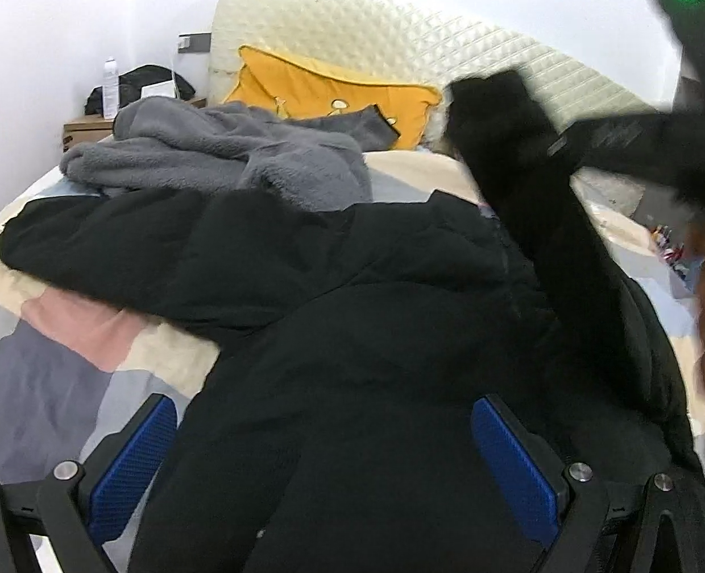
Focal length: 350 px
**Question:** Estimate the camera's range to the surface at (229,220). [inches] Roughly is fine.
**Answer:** 14 inches

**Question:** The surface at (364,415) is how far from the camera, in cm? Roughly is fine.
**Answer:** 24 centimeters

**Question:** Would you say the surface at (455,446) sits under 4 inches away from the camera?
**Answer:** No

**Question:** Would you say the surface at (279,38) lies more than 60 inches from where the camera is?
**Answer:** No

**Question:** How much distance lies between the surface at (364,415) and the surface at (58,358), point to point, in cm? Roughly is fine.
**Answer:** 29 centimeters

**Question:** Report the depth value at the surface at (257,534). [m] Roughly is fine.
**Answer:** 0.15 meters

